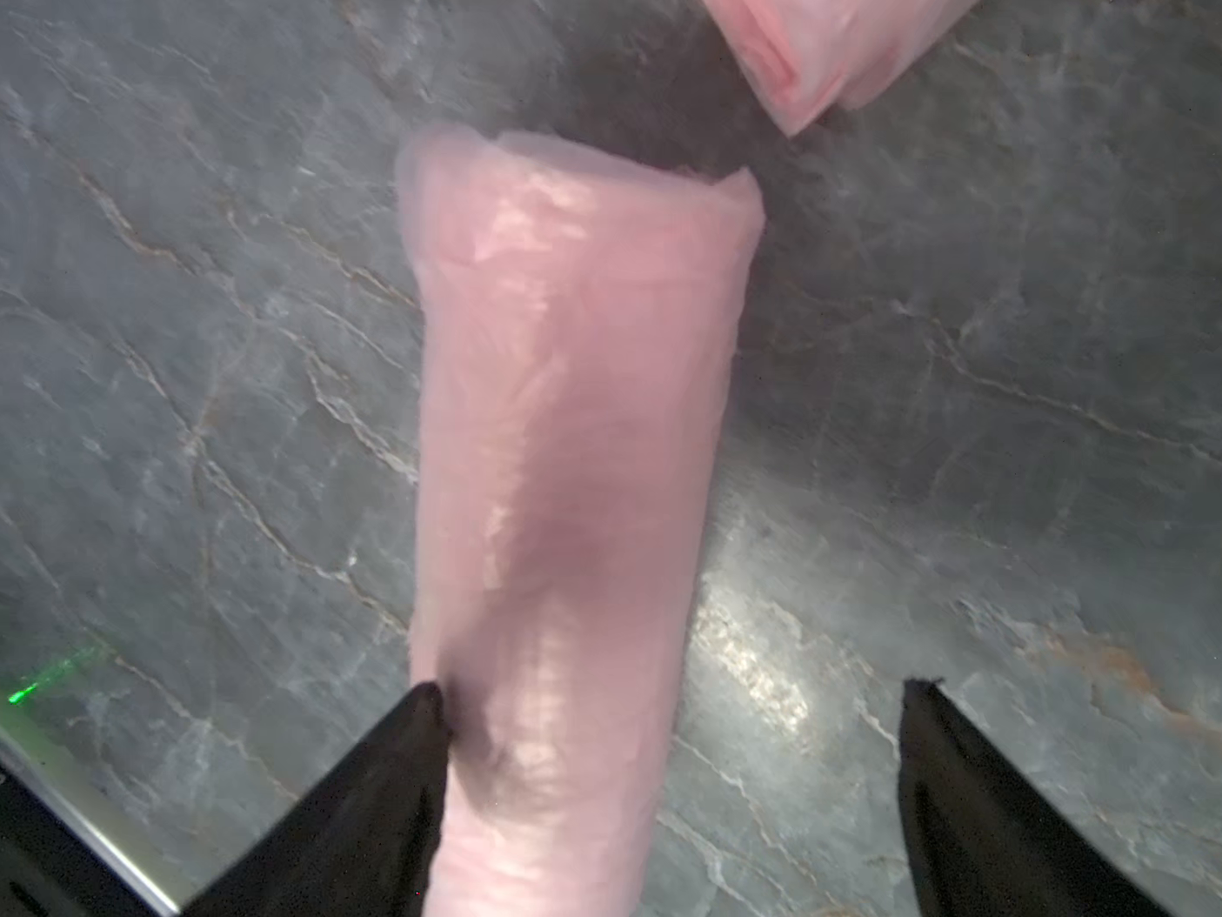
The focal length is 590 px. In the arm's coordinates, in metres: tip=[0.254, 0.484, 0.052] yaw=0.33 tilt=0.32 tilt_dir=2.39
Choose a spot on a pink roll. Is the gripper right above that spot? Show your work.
Pink roll: at (550, 784)
Going straight down, the gripper lands at: (693, 599)
Gap right in the image ≈ -0.019 m
Gap up in the image ≈ -0.008 m
Image right, in the arm's axes = (cos(yaw), sin(yaw)) = (cos(0.33), sin(0.33)) = (0.946, 0.324)
Image up, in the arm's axes = (-sin(yaw), cos(yaw)) = (-0.324, 0.946)
Move = gap right × image right + gap up × image up = -0.019 × (0.946, 0.324) + (-0.008) × (-0.324, 0.946) = (-0.015, -0.014) m
Target = tip + move = (0.254, 0.484) + (-0.015, -0.014) = (0.239, 0.470) m
Distance to move = √((-0.015)² + (-0.014)²) = 0.021 m
Lined up (within 0.02 m)? 0.021 ≥ 0.02, so no
